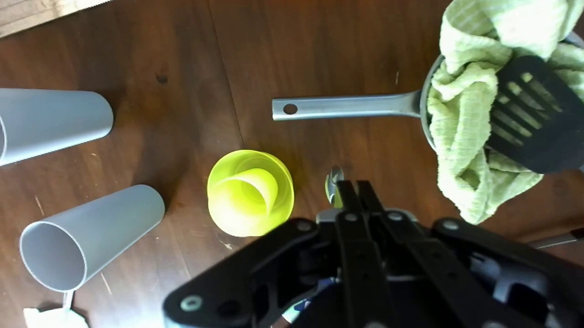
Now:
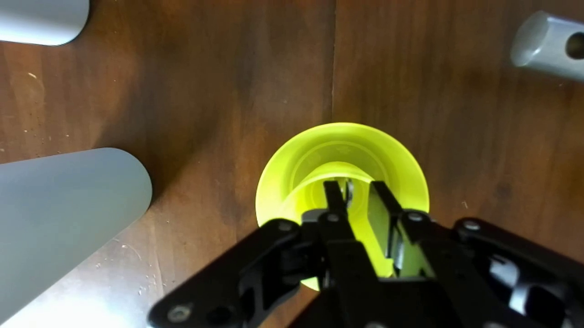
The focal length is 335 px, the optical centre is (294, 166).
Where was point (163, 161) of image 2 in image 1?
[166, 186]
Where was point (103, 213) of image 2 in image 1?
[136, 218]
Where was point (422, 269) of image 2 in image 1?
on the gripper
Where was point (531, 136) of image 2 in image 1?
[352, 134]
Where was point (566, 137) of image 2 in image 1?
[371, 130]
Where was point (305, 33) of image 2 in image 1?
[219, 104]
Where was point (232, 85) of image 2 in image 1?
[190, 138]
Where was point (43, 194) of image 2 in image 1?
[106, 212]
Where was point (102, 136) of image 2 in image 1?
[133, 179]
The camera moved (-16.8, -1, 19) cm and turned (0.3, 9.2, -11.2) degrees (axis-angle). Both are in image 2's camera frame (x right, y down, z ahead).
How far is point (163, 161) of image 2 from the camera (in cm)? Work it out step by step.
Same point in image 1: (166, 186)
Lens distortion: small
Corrected for the turn = (166, 186) rotated by (-0.3, -9.2, 11.2) degrees = (98, 157)
Parallax in x = 98 − 163 = -65 px
Pixels from centre = 98 − 294 = -196 px
Depth = (focal length × move right − pixels from centre × move ahead) ÷ parallax = (335 × (-16.8) − (-196) × 19) ÷ (-65) = (-5628 − (-3724)) ÷ (-65) = -1904 ÷ (-65) = 29.3 cm
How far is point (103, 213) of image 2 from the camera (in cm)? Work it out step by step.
Same point in image 1: (136, 218)
Lens distortion: small
Corrected for the turn = (136, 218) rotated by (-0.3, -9.2, 11.2) degrees = (56, 185)
Parallax in x = 56 − 103 = -47 px
Pixels from centre = 56 − 294 = -238 px
Depth = (focal length × move right − pixels from centre × move ahead) ÷ parallax = (335 × (-16.8) − (-238) × 19) ÷ (-47) = (-5628 − (-4522)) ÷ (-47) = -1106 ÷ (-47) = 23.5 cm
